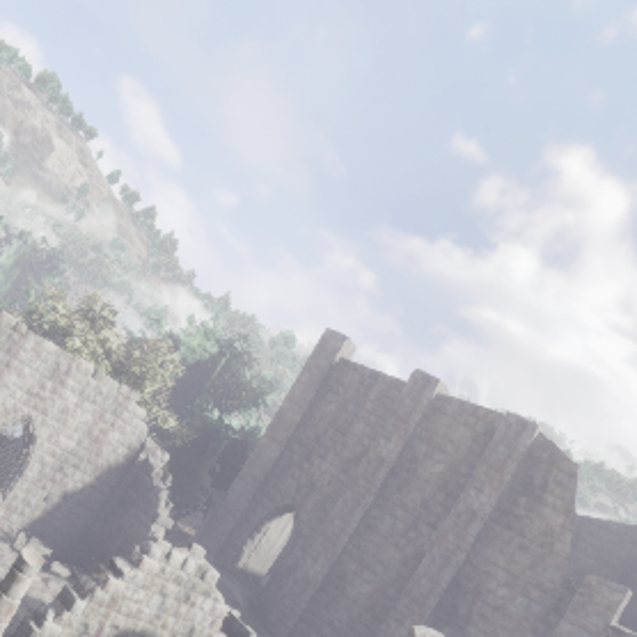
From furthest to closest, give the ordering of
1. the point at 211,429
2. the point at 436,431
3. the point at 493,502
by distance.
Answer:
the point at 211,429
the point at 436,431
the point at 493,502

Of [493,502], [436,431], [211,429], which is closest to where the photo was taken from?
[493,502]

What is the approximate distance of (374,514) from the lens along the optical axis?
31.4 m

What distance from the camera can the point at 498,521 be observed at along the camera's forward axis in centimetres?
2954

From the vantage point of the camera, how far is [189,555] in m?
19.3

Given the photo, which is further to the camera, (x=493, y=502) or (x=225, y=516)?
(x=225, y=516)

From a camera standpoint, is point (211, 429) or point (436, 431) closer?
point (436, 431)

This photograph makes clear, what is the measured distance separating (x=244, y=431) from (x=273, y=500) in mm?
7848

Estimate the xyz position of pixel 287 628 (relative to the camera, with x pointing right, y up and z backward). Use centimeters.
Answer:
(-137, -1308, -3017)

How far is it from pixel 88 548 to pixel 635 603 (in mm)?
23853

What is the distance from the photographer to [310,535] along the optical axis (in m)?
32.0

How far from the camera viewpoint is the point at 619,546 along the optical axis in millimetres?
36404

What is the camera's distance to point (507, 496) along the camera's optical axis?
2983cm

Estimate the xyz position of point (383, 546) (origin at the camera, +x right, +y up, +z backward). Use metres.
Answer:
(2.49, -9.49, -30.66)

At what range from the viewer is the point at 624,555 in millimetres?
36146

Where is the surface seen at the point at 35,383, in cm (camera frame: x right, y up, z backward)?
(-1026, -242, -2506)

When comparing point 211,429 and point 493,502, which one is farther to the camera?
point 211,429

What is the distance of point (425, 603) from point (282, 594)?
5.96 metres

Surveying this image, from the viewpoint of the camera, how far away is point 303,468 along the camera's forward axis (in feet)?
110

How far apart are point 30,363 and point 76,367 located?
5.82ft

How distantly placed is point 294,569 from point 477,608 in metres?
7.57

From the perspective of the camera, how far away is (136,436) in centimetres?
2828

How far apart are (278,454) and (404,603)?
28.2 feet
